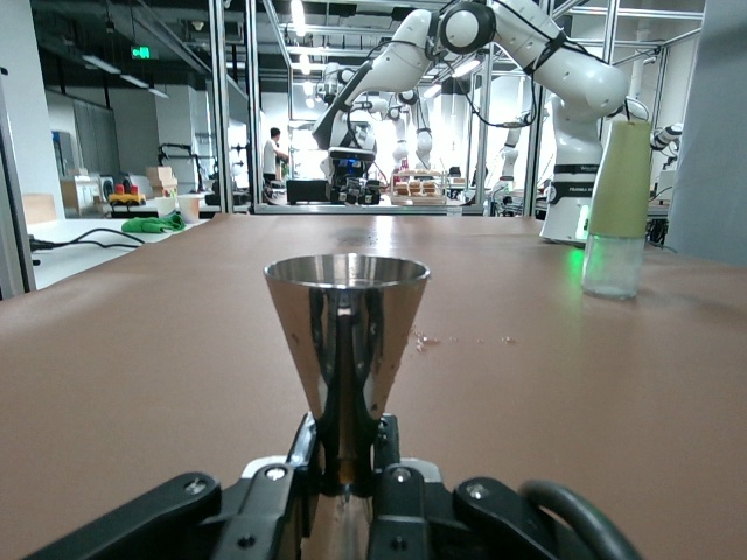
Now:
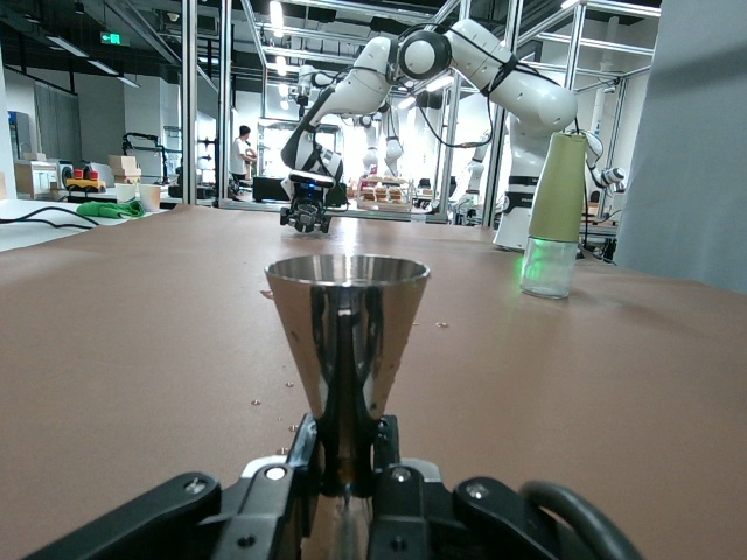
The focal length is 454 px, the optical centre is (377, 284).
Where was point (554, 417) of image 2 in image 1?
[661, 454]
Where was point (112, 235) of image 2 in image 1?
[157, 252]
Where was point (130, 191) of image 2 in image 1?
[169, 204]
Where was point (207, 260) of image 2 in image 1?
[253, 276]
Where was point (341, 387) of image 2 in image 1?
moved
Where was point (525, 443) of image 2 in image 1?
[637, 493]
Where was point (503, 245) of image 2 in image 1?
[551, 238]
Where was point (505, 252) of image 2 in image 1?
[554, 245]
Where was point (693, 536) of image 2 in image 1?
out of view
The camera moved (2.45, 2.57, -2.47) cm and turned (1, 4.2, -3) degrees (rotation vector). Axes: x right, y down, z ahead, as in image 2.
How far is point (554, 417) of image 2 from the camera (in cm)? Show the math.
Match in image 1: (661, 454)
Lens distortion: small
Corrected for the turn = (661, 454) rotated by (-1, -4.2, 3) degrees = (609, 469)
Parallax in x = 609 − 554 = 55 px
Pixels from centre = 609 − 377 = 232 px
Depth = (focal length × move right − pixels from centre × move ahead) ÷ parallax = (454 × 2.45 − 232 × (-2.47)) ÷ 55 = (1112.3 − (-573.04)) ÷ 55 = 1685.34 ÷ 55 = 30.6 cm
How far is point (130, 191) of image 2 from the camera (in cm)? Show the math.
Match in image 1: (169, 204)
Lens distortion: small
Corrected for the turn = (169, 204) rotated by (-1, -4.2, 3) degrees = (133, 197)
Parallax in y = 197 − 191 = 6 px, too small to triangulate
Depth ≈ 152.3 cm
